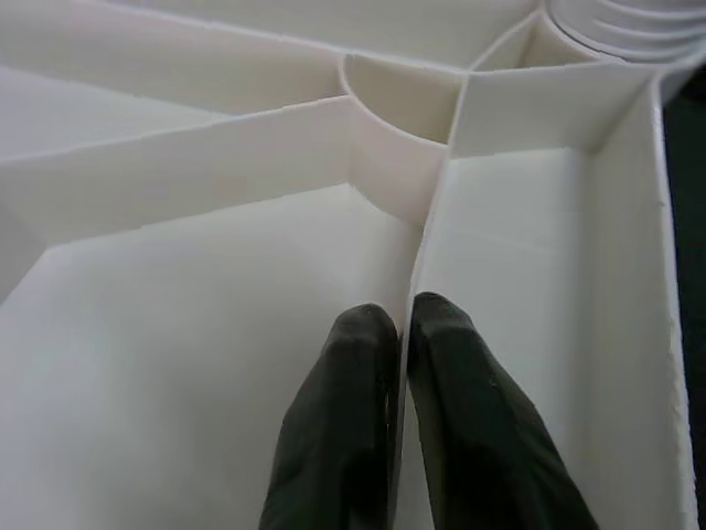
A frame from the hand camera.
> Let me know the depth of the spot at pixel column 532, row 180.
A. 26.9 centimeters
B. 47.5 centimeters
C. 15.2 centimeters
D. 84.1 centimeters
C.
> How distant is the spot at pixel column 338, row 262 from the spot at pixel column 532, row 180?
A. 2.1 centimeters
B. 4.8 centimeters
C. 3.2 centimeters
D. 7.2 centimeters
D.
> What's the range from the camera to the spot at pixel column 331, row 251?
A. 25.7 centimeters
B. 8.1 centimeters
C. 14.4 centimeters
C.
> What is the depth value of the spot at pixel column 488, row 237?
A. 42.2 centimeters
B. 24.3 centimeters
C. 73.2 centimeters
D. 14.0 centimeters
D.
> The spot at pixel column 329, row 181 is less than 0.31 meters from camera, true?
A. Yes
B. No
A.
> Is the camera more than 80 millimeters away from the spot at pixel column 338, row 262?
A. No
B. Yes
B.
